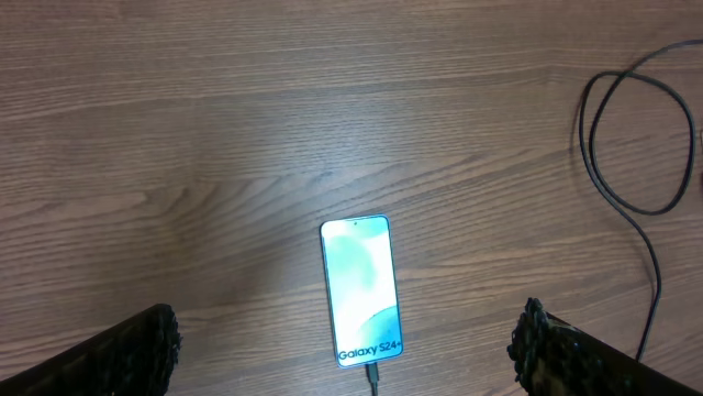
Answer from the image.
Operator: Figure out the distance from the fingertips to the phone at x=365, y=311. Report lengths in centimeters. No need to be exact. Say it as you would aloud.
Robot: thirty-one centimetres
